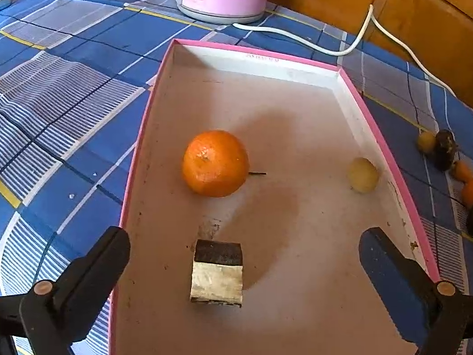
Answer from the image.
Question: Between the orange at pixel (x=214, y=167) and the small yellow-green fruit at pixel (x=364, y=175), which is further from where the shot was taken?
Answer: Comparing the orange at pixel (x=214, y=167) and the small yellow-green fruit at pixel (x=364, y=175), the more distant object is the small yellow-green fruit.

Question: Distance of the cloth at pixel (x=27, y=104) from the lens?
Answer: From where the picture was taken, the cloth at pixel (x=27, y=104) is about 19.9cm away.

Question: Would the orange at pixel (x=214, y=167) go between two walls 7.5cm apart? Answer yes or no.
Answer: Yes.

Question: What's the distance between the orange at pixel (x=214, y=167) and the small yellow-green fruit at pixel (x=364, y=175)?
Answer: The distance from the orange at pixel (x=214, y=167) to the small yellow-green fruit at pixel (x=364, y=175) is 11.6cm.

